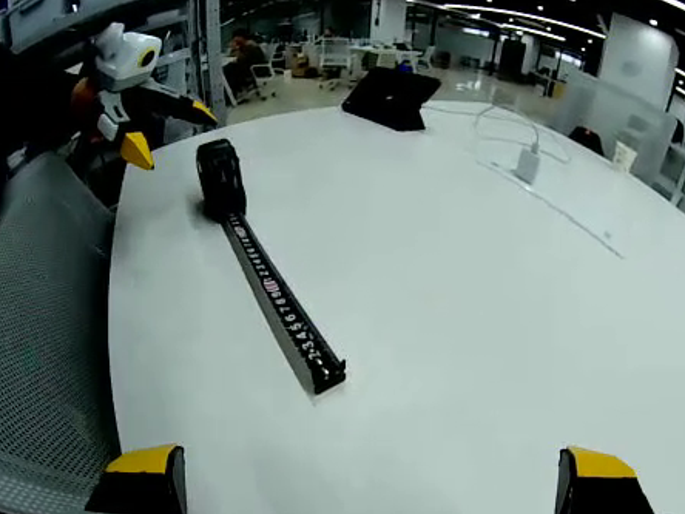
| the spot at pixel (283, 235) distance from lens | 33.3 centimetres. |
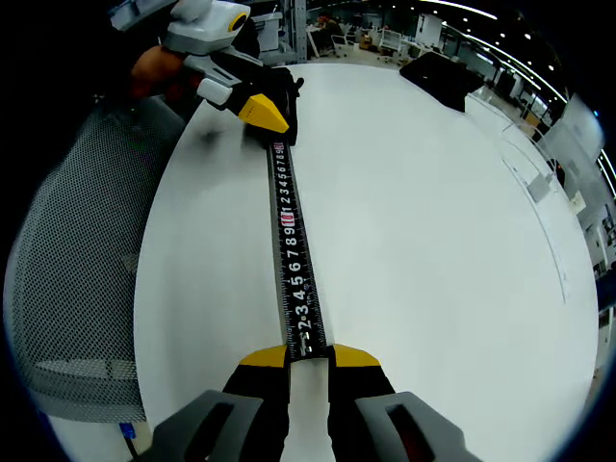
| the spot at pixel (387, 84) distance from lens | 32.7 centimetres. |
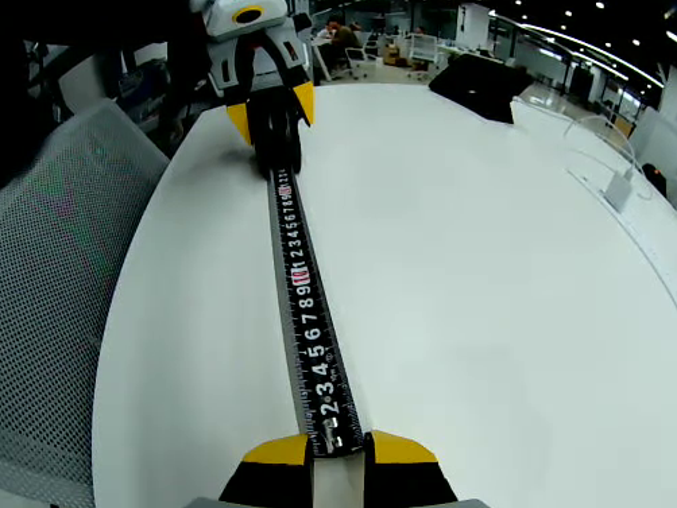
| the spot at pixel (467, 338) distance from lens | 14.6 centimetres. |
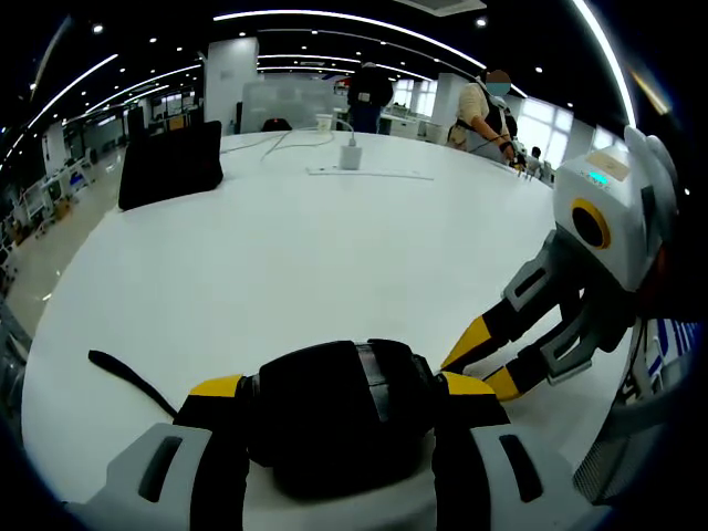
| the spot at pixel (320, 278) distance from lens | 22.2 centimetres. |
